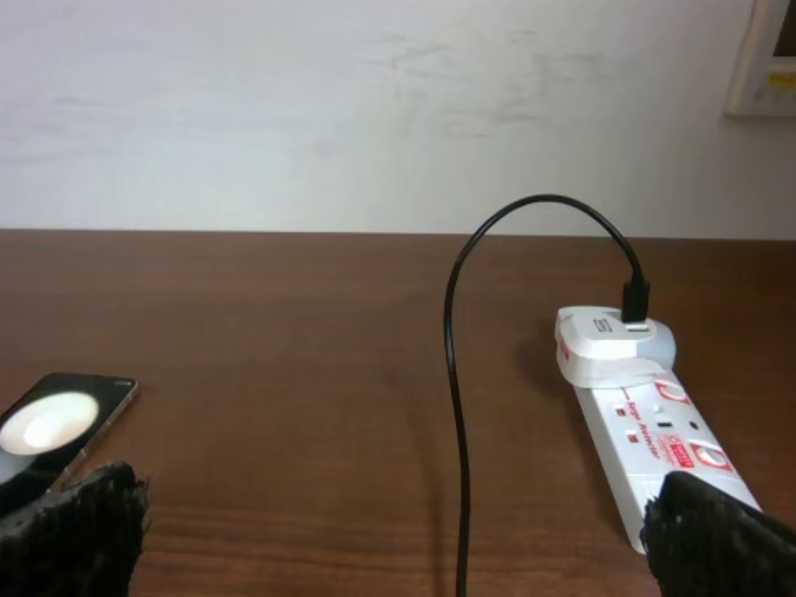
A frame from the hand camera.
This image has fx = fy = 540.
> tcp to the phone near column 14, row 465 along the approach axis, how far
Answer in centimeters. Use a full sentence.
Along the gripper's pointing direction, the phone near column 14, row 465 lies ahead of the fingertips by 16.9 cm.
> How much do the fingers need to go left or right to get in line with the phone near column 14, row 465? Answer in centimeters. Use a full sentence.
The lateral move that lines the hand up with the phone near column 14, row 465 is 22.8 cm left.
